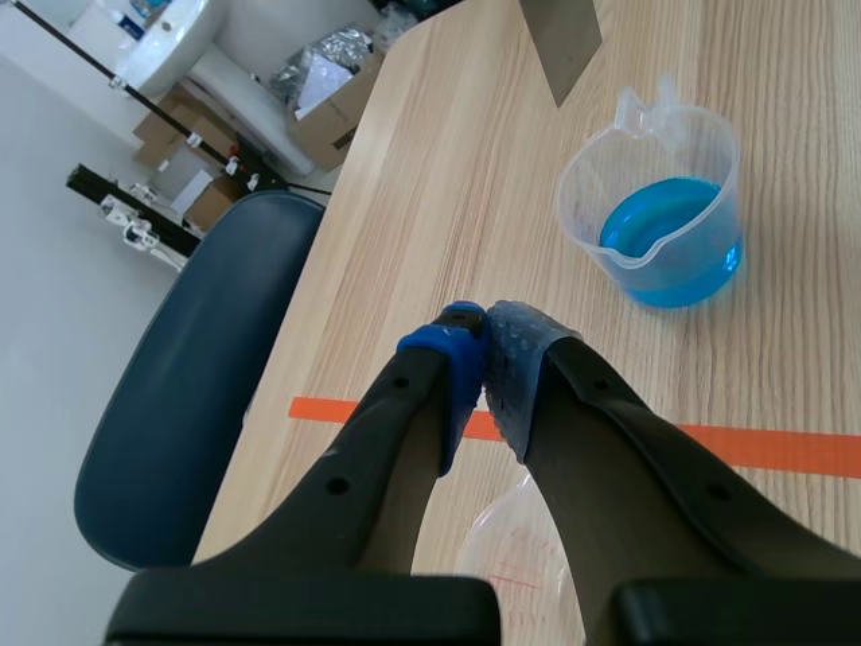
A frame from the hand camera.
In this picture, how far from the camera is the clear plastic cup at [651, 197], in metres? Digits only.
0.329
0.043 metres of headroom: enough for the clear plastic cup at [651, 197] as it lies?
no
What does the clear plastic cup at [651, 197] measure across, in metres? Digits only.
0.105
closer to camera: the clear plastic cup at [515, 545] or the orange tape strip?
orange tape strip
